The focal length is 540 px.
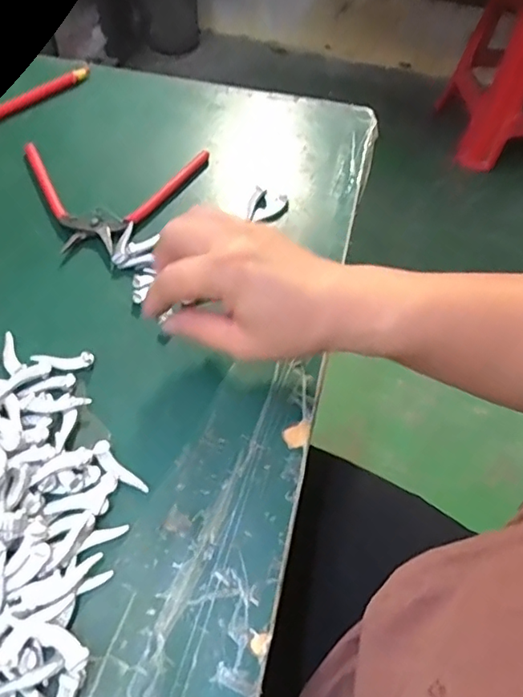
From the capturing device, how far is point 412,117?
1.68 meters

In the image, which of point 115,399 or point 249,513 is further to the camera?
point 115,399

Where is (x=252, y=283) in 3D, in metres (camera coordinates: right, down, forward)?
(-0.005, -0.033, 0.274)

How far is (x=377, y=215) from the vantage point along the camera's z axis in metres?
1.56

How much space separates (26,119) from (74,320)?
23.4 cm

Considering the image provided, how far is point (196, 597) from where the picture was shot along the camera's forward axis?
270 mm

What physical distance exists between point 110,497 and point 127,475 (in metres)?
0.01

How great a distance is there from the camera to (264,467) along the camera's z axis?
1.022 ft

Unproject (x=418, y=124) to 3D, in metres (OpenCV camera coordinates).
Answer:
(0.479, -0.685, 1.663)

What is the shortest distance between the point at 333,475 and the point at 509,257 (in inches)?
50.65

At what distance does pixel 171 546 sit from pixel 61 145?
1.161 ft

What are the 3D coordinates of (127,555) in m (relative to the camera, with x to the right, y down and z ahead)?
(-0.069, 0.107, 0.281)

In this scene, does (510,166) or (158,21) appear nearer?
(510,166)

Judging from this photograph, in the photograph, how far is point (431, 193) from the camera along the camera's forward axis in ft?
5.26

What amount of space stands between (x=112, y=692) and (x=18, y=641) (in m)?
0.05

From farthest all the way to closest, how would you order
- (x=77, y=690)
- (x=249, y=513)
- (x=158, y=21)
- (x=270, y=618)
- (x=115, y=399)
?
1. (x=158, y=21)
2. (x=115, y=399)
3. (x=249, y=513)
4. (x=270, y=618)
5. (x=77, y=690)

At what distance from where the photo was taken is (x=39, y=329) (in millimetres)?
360

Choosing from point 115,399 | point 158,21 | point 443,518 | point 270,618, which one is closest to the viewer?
point 270,618

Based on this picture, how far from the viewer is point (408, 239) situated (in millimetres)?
1566

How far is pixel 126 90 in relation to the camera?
51.9cm

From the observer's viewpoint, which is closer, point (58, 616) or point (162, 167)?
point (58, 616)

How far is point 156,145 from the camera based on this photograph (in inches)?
18.80
